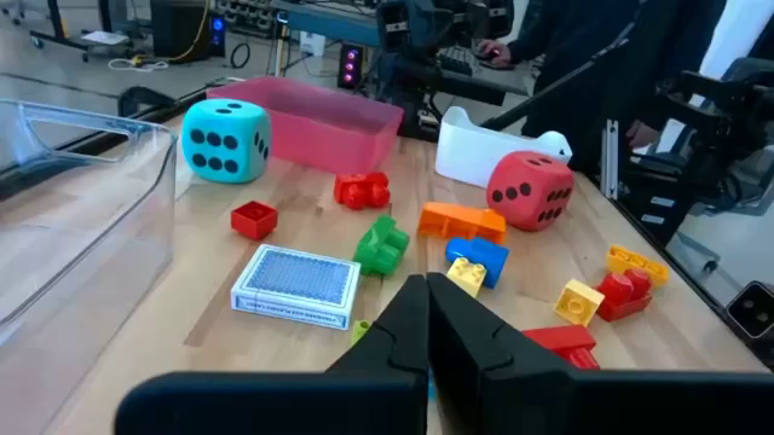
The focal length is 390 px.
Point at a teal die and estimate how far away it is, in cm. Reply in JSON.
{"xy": [226, 126], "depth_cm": 43.2}
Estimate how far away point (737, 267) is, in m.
2.385
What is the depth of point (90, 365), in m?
0.242
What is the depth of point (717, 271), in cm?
229.9
